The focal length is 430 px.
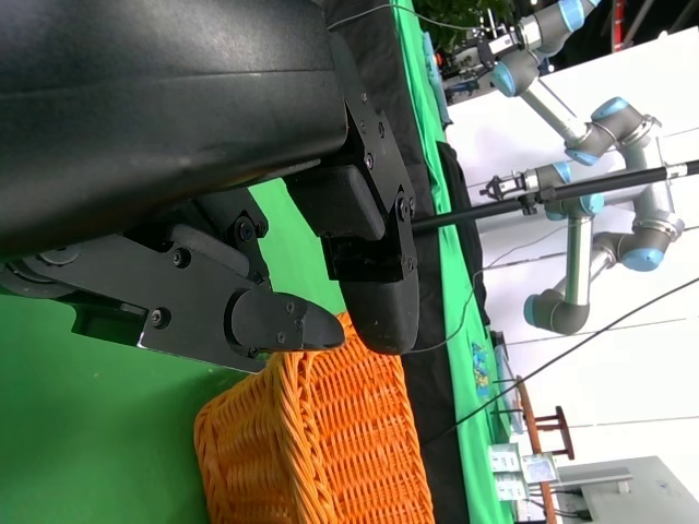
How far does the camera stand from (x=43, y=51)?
0.161ft

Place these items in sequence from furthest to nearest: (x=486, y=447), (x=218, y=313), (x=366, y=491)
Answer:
(x=486, y=447) > (x=366, y=491) > (x=218, y=313)

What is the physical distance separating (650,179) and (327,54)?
0.830 meters

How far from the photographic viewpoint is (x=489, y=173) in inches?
77.14

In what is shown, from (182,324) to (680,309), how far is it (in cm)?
221.4

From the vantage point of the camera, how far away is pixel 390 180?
0.406 feet

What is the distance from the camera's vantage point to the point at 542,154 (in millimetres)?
1881

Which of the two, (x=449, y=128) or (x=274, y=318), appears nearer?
(x=274, y=318)

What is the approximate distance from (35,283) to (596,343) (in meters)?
2.176

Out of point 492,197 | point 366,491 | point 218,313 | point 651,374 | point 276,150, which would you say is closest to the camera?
point 276,150

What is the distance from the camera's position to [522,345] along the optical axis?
6.518 feet

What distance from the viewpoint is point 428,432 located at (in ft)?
2.769

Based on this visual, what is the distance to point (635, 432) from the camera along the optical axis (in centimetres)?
177.8

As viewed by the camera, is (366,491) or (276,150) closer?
(276,150)

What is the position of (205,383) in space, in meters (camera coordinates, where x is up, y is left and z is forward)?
(-0.074, 0.093, 0.261)

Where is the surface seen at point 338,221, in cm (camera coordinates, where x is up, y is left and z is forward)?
(1.2, 0.5, 12.1)

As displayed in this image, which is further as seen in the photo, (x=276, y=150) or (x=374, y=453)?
(x=374, y=453)

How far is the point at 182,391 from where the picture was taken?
0.798ft

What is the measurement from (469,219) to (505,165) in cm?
128.1

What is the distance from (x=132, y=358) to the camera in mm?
216

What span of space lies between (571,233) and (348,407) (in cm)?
122.6

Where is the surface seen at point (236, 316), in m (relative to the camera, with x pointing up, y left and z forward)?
(-0.013, 0.030, 0.106)

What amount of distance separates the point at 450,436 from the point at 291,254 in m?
0.605
